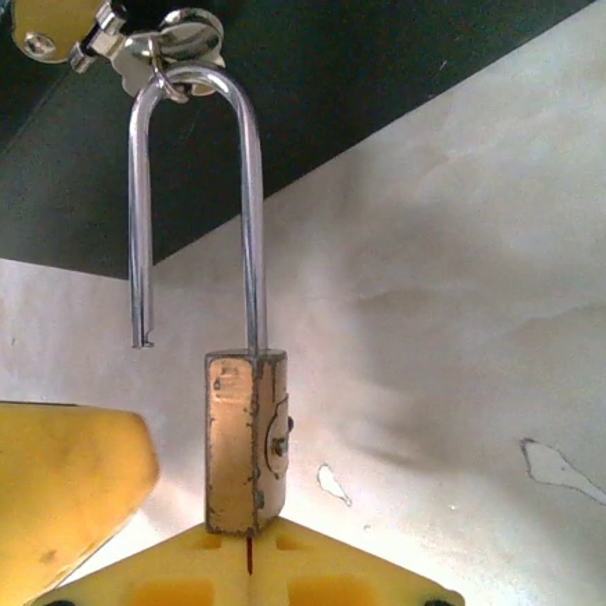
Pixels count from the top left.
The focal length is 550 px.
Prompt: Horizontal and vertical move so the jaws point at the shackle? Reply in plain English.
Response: Go 0.7 centimetres to the left and 7.3 centimetres up.

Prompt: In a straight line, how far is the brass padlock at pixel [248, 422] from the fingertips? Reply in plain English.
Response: approx 2.6 centimetres

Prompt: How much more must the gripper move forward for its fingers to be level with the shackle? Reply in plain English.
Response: Something like 4.1 centimetres.

